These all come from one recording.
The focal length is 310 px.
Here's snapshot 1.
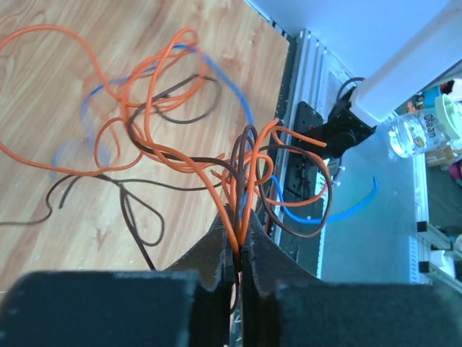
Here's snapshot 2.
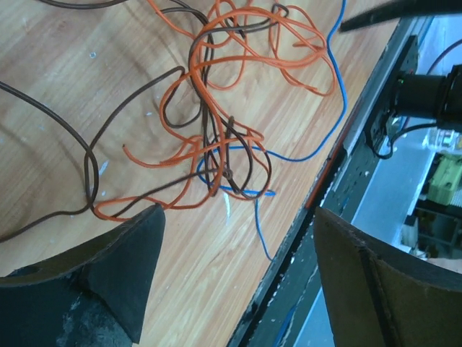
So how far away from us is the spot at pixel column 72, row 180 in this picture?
150 millimeters

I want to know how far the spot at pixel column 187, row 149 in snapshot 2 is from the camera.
199 millimeters

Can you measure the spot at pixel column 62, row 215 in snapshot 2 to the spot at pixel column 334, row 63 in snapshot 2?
283 millimeters

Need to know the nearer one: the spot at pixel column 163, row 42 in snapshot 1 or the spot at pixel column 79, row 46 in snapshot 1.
the spot at pixel column 79, row 46 in snapshot 1

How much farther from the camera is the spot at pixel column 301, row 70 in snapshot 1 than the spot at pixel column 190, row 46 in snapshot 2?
483 millimeters

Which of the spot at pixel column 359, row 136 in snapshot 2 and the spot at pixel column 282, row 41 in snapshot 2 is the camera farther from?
the spot at pixel column 359, row 136 in snapshot 2

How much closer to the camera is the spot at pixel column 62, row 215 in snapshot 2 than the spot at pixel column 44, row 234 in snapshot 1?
164 millimeters

